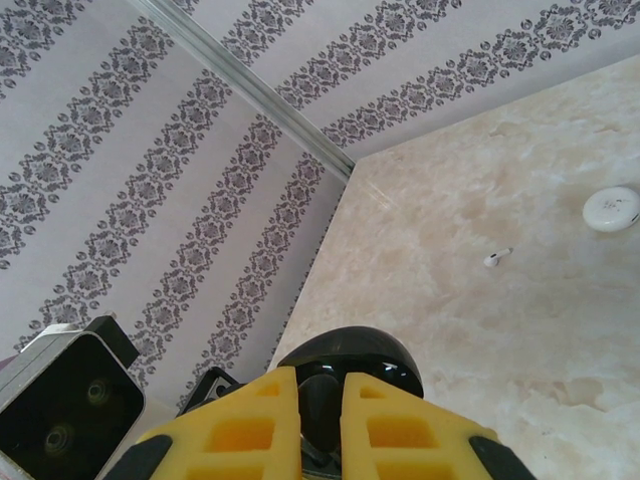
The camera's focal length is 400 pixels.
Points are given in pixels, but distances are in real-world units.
The distance from point (x=476, y=139) to point (x=499, y=355) is fourteen inches.
From where the picture was taken, point (x=391, y=304) is about twenty-three inches away.
Between point (x=189, y=179) and point (x=476, y=139), the one lying at greater depth is point (x=189, y=179).
Given point (x=499, y=355) and point (x=620, y=292), the farther one from the lens is point (x=499, y=355).
Looking through the camera, point (x=542, y=200) is about nineteen inches away.
